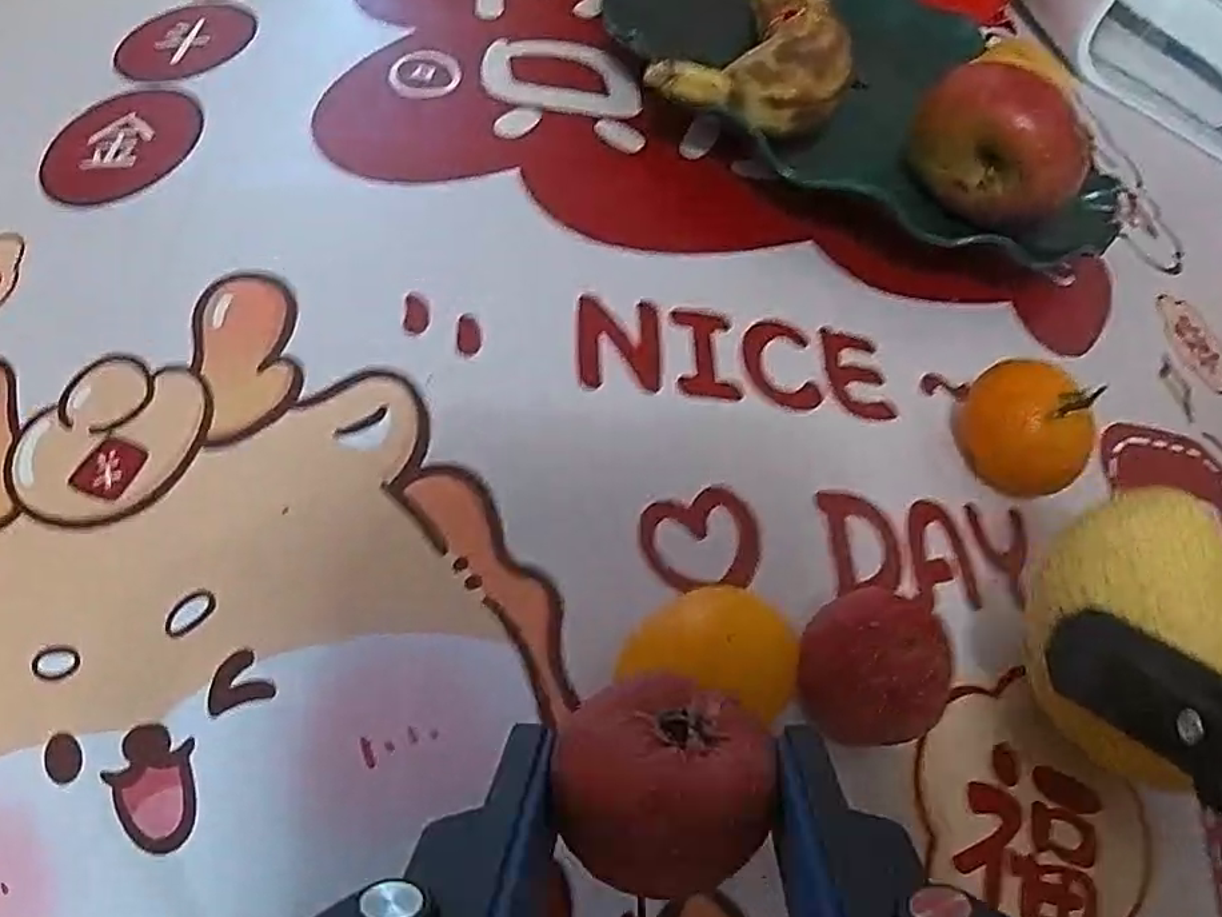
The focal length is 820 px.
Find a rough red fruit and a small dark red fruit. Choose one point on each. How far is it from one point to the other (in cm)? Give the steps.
Rough red fruit: at (877, 672), depth ≈ 15.5 cm
Small dark red fruit: at (663, 792), depth ≈ 10.2 cm
Difference across the image ≈ 4.3 cm
Depth difference = 15.5 − 10.2 = 5.3 cm
Total distance = √(difference across the image² + depth difference²) = √(4.3² + 5.3²) = 6.8 cm
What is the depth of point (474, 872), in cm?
8.6
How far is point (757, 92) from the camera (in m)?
0.227
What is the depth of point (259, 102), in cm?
21.7
